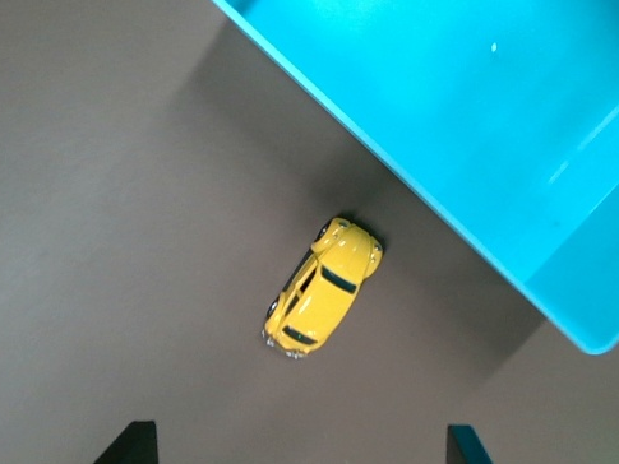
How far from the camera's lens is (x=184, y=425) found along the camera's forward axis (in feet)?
1.26

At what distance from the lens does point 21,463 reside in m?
0.37

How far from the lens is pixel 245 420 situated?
1.277 ft

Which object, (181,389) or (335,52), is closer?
(335,52)

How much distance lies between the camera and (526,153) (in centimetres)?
36.9

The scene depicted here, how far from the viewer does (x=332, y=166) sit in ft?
1.16

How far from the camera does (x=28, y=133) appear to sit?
32.7 centimetres

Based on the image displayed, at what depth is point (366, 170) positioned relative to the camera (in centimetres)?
35.9

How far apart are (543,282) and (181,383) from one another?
293mm

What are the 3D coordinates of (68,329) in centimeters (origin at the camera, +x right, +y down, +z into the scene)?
(-17.1, 7.0, 35.7)

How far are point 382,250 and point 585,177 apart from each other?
173mm

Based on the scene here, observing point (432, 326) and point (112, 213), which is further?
point (432, 326)

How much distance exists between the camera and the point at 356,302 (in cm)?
38.0

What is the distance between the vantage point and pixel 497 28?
1.139 feet

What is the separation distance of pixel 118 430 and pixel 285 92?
0.923ft

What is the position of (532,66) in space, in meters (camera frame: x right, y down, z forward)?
(0.163, -0.121, 0.356)

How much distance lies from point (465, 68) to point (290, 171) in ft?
0.47

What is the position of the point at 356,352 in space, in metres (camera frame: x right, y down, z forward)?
(0.038, 0.096, 0.389)

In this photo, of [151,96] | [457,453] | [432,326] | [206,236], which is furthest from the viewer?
[432,326]

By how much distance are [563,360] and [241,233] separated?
0.30 m

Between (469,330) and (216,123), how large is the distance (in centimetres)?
25.4

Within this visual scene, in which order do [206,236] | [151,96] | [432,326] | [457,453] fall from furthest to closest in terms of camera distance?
[432,326] → [206,236] → [151,96] → [457,453]

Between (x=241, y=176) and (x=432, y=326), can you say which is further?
(x=432, y=326)
